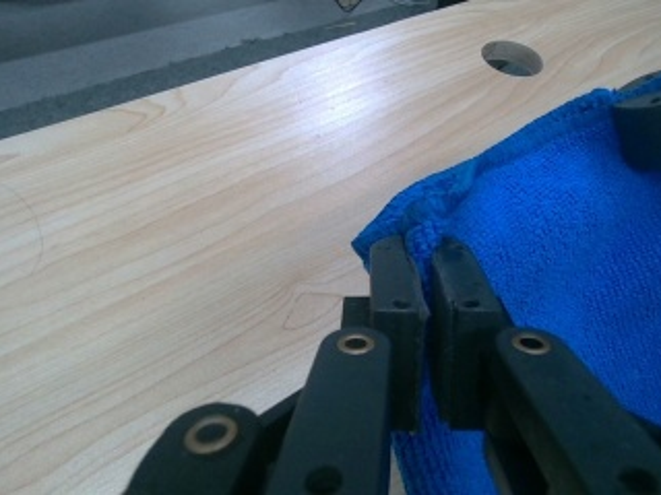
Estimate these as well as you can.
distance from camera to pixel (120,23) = 139 centimeters
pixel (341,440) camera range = 5 centimeters
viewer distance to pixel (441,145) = 28 centimeters
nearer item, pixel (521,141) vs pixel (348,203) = pixel (521,141)
